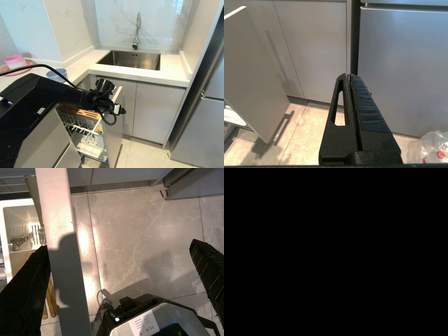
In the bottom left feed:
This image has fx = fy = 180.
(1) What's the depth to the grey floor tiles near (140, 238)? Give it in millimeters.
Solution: About 887 mm.
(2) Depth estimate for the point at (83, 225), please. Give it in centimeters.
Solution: About 83.3 cm.
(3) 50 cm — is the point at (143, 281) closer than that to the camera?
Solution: No.
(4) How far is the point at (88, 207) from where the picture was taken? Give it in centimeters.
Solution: About 83.5 cm.
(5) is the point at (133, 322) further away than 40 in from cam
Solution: No.
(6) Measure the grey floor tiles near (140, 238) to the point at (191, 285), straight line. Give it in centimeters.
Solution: About 38.4 cm.
